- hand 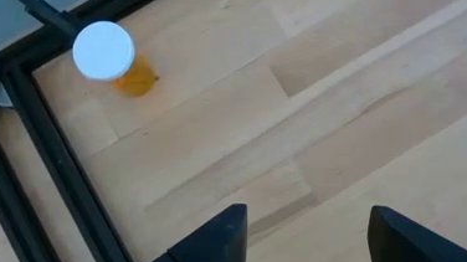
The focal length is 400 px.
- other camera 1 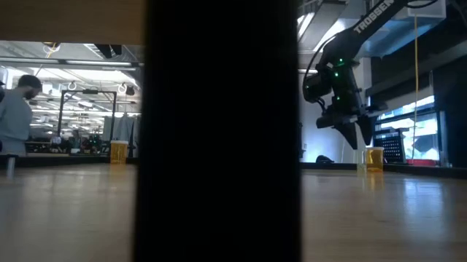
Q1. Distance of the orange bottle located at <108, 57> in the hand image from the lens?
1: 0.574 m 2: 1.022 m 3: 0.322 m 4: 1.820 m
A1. 3

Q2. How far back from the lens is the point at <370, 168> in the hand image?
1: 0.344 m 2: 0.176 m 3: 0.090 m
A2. 1

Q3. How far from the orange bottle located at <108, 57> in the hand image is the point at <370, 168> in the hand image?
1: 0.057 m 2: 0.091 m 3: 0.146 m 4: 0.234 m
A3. 4

